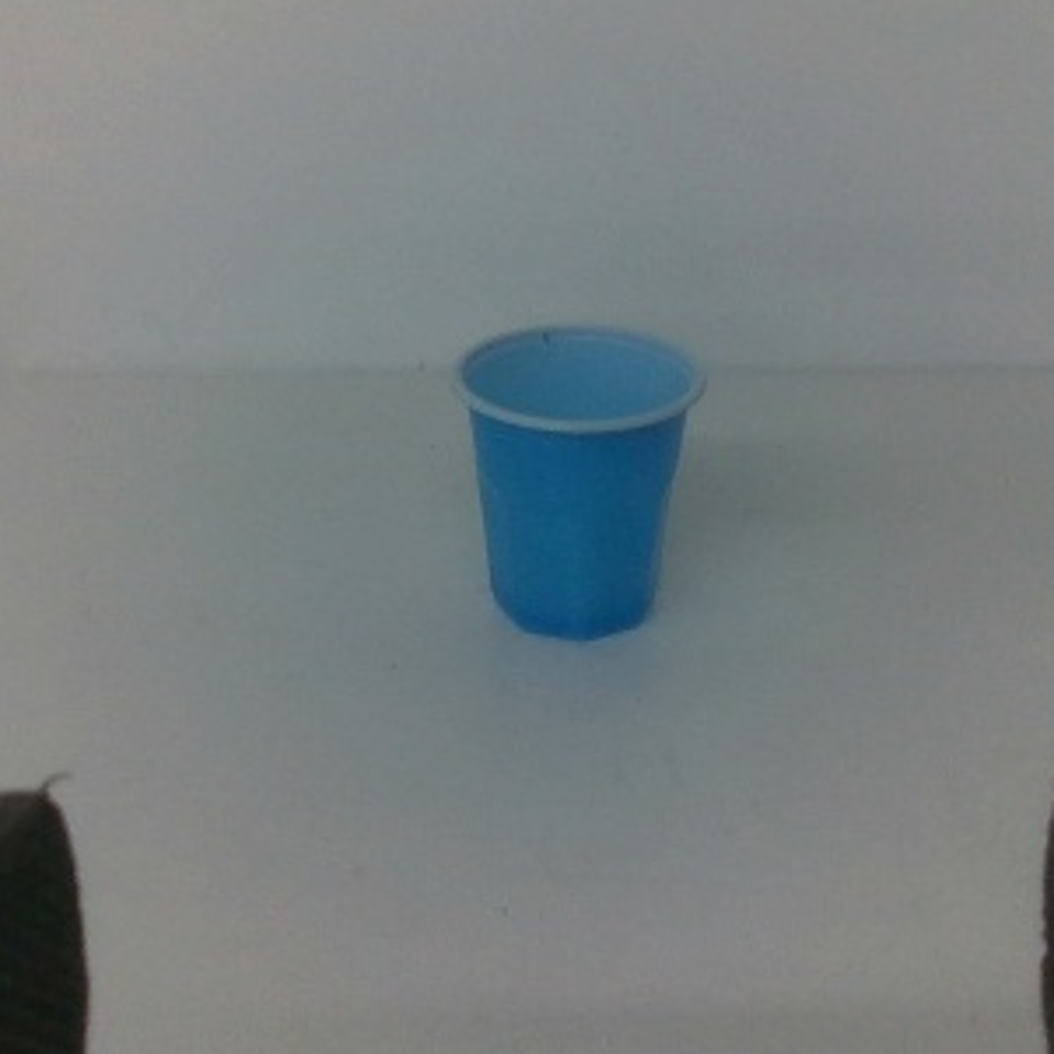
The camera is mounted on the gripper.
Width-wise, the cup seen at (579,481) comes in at 0.054 m.
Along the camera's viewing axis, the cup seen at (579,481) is 0.430 m out.
